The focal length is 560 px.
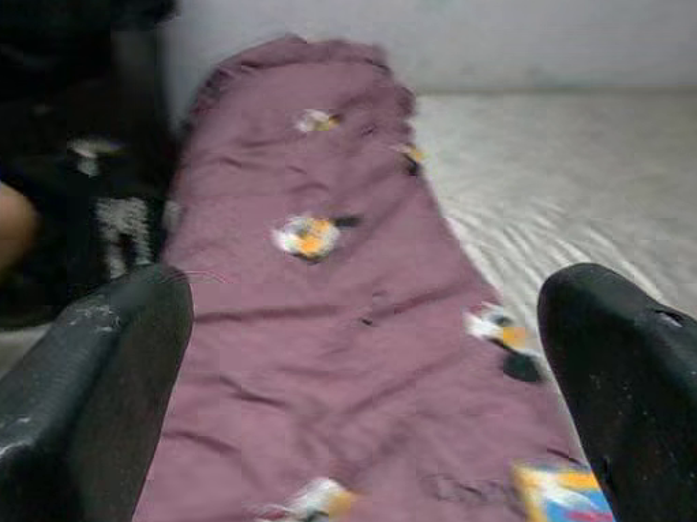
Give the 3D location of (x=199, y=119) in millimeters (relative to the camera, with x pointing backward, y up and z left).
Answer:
(-1146, 295, 311)

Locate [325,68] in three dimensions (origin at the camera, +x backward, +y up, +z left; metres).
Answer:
(-1.243, 0.432, 0.053)

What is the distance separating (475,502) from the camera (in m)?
0.416

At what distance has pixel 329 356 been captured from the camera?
581 millimetres

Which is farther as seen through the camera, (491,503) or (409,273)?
(409,273)

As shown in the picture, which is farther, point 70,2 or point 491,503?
point 70,2

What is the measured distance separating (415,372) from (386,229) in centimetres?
28.6

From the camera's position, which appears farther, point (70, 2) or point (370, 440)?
point (70, 2)

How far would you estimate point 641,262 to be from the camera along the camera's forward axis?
799 mm

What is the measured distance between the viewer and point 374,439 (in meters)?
0.481

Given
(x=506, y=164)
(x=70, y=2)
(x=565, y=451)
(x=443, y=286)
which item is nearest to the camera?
(x=565, y=451)

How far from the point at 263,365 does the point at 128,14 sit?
27.04 inches

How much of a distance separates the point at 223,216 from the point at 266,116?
0.341 m

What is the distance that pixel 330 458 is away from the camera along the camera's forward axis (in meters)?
0.466

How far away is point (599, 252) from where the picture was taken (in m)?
0.815

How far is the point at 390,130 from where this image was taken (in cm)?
110.0

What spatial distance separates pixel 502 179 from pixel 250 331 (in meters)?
0.602

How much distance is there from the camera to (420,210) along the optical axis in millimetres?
859

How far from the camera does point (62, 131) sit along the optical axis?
99.6 centimetres

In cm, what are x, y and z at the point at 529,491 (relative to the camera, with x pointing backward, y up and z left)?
(-43.6, -18.1, -14.2)

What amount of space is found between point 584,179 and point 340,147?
45.1 centimetres

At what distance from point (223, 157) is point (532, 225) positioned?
0.533 metres

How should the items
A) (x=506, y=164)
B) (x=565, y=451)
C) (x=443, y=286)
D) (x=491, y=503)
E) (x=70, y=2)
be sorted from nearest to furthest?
(x=491, y=503)
(x=565, y=451)
(x=443, y=286)
(x=70, y=2)
(x=506, y=164)
